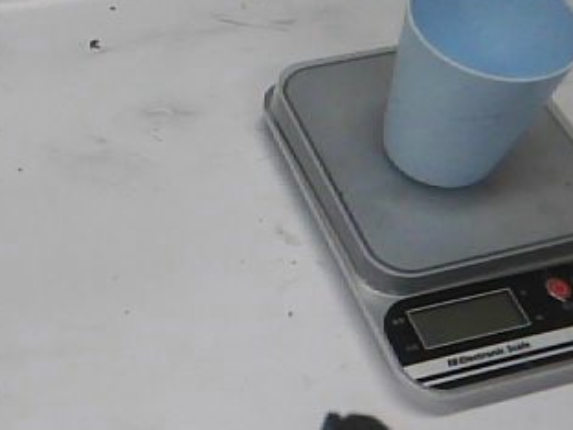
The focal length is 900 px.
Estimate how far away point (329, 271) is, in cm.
45.4
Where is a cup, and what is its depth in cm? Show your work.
Position in the image: (489, 41)
Endpoints: (404, 27), (532, 120)
Size in the image = sqrt((532 - 404)^2 + (120 - 27)^2) = 158 px
True size: about 7.1 cm
Distance from the camera = focal length * true size / size in the image = 900 * 7.1 / 158 = 40.4 cm
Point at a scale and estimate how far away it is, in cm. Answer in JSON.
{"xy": [502, 285], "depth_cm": 42.6}
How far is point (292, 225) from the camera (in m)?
0.470
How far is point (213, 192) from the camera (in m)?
0.481
